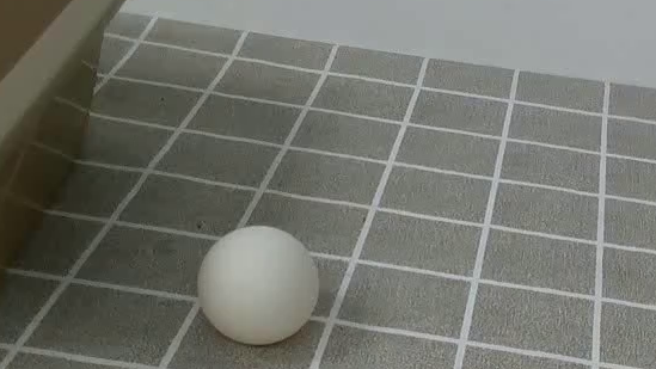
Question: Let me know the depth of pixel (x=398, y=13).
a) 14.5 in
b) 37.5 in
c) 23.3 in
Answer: c

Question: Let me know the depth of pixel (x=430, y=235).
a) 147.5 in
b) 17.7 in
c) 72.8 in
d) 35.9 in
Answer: b

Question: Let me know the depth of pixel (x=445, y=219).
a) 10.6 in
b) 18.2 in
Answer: b

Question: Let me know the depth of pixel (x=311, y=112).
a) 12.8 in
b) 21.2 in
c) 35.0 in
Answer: b

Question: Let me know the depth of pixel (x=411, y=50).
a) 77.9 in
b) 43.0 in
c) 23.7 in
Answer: c

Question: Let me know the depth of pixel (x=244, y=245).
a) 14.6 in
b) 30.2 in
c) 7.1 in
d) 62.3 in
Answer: a

